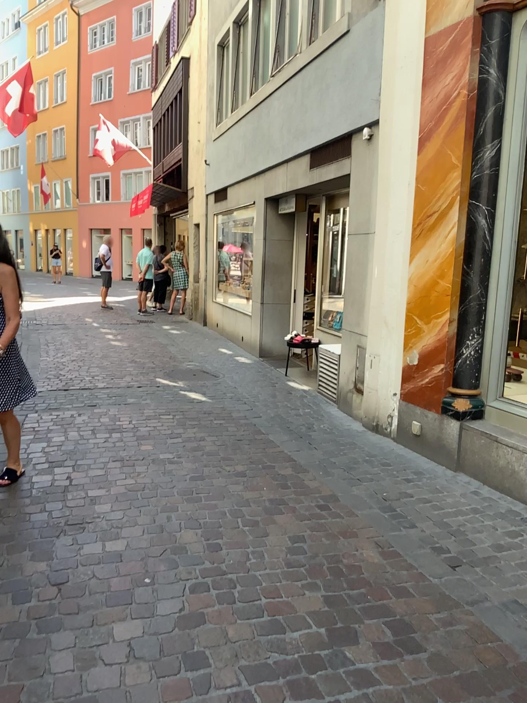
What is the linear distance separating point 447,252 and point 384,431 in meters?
1.59

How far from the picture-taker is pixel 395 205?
4.53 metres

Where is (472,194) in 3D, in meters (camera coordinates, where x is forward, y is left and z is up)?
(4.00, -1.42, 1.05)

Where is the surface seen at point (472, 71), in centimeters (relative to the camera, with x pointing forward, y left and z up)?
(387, -137, 184)

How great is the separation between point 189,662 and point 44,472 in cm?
204

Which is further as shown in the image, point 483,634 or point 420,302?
point 420,302

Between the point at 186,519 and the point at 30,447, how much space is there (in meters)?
1.60

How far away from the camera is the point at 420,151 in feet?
13.7

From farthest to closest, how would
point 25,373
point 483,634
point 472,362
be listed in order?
point 472,362
point 25,373
point 483,634

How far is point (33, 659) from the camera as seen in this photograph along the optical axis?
2.05 meters

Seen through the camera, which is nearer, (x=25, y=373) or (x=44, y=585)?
(x=44, y=585)

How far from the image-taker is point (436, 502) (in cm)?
352

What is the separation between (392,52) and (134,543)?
12.9 feet

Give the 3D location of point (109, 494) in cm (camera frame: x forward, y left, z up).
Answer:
(341, 90, -84)

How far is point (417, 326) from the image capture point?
14.1ft

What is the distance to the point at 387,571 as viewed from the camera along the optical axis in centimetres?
270

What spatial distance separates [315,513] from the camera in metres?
3.30

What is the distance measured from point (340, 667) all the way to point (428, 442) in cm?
247

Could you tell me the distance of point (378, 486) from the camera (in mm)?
3758

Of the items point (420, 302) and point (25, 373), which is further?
point (420, 302)

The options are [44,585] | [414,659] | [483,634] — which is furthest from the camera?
[44,585]

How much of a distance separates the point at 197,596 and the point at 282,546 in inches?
23.4

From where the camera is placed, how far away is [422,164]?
416cm
